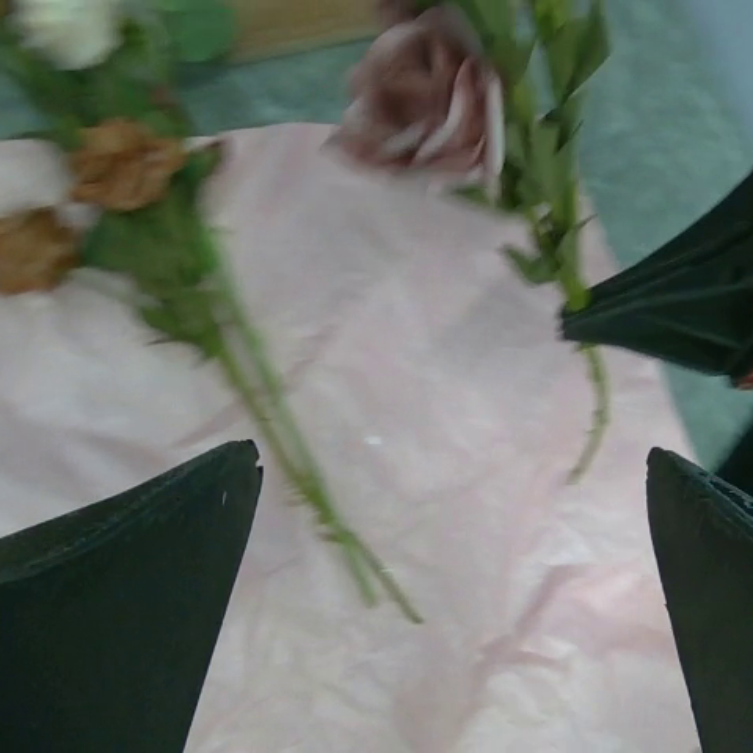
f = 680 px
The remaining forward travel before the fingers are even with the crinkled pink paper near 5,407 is 12.1 cm.
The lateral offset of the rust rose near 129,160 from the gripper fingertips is 16.5 cm to the left.
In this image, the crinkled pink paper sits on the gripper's left.
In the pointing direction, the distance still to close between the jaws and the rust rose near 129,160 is 20.6 cm.
